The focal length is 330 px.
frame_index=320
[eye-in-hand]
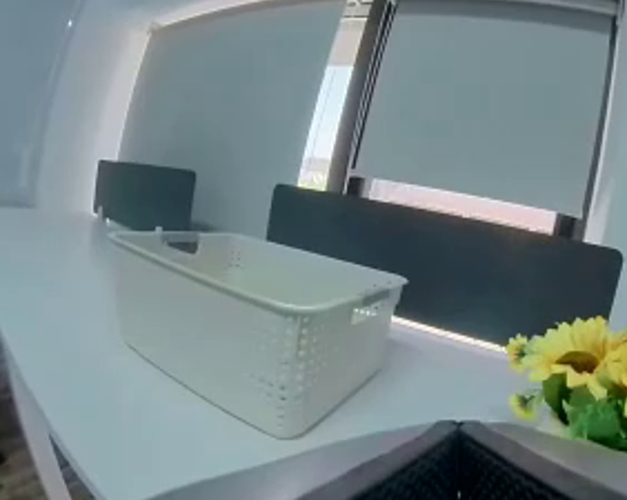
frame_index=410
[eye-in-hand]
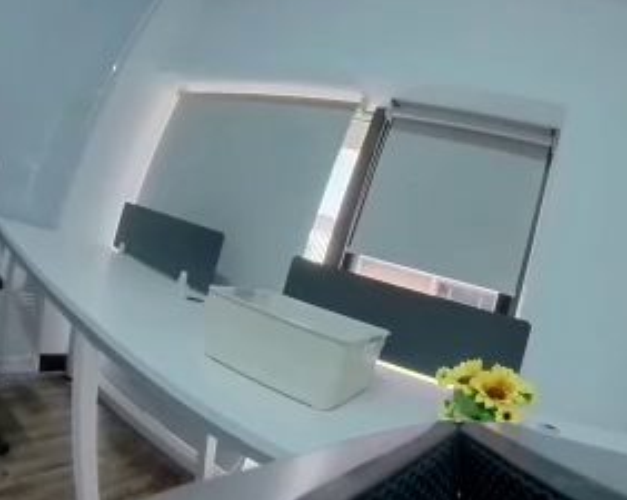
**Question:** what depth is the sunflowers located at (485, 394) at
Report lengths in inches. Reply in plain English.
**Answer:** It's about 17.9 in away.

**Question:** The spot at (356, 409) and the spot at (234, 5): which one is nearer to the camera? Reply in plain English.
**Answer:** The spot at (356, 409), by the look of it.

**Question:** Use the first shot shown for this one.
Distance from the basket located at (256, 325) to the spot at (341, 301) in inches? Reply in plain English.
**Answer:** That's roughly 3.1 in.

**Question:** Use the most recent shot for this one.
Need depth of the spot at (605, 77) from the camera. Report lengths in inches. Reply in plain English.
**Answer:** 32.1 in or so.

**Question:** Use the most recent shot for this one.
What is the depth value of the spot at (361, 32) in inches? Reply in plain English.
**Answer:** The spot at (361, 32) sits about 53.3 in away.

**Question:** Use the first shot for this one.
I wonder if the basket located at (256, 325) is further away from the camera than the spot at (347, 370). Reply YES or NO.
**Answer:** NO

